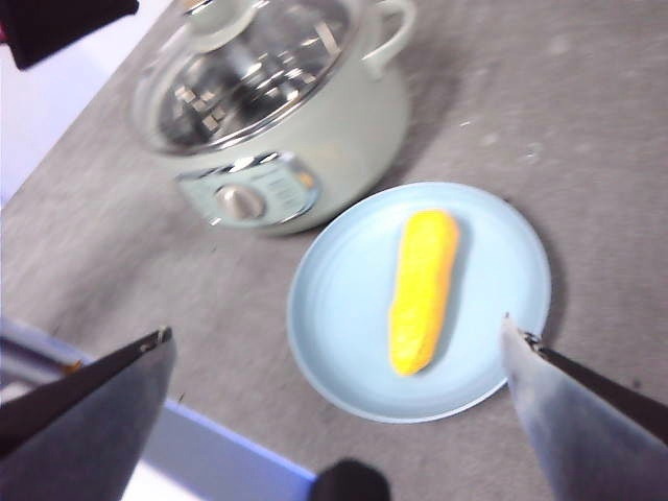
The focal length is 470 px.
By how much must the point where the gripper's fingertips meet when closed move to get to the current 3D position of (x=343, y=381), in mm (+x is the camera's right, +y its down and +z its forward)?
(1, 73, 216)

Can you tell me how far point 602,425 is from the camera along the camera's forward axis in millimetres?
92

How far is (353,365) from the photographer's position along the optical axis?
0.358 m

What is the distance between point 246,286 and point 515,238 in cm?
24.8

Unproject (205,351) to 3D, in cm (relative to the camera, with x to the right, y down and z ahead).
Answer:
(-12.6, 9.4, 43.2)

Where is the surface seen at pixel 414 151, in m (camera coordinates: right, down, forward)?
(0.071, -0.096, 0.464)

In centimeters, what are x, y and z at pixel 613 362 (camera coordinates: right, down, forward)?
(17.0, 7.1, 29.7)

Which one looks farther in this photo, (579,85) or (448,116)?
(448,116)

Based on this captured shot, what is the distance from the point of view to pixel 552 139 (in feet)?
1.336

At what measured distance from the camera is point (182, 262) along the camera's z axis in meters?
0.511

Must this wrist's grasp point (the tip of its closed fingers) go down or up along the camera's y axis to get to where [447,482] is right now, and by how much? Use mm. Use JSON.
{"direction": "down", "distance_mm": 121}

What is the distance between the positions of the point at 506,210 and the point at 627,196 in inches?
3.46

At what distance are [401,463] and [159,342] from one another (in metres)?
0.245

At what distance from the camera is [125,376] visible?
10.2 cm

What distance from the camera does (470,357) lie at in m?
0.328

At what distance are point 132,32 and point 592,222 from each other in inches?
39.96

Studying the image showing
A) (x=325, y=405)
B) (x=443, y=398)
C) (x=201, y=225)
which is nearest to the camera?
(x=443, y=398)

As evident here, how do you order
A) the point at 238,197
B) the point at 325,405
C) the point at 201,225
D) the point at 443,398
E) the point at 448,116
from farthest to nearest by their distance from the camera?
the point at 201,225
the point at 448,116
the point at 238,197
the point at 325,405
the point at 443,398

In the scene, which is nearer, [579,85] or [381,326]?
[381,326]

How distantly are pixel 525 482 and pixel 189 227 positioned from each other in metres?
0.418

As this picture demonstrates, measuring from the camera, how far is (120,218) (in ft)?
1.979

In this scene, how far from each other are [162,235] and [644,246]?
1.561 ft

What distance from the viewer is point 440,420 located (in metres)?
0.318

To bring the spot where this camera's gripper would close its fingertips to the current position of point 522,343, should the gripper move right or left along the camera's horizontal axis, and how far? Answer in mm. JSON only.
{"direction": "right", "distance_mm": 46}

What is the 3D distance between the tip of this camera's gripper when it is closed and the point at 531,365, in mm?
50

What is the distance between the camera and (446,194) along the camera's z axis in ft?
1.299

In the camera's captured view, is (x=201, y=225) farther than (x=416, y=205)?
Yes
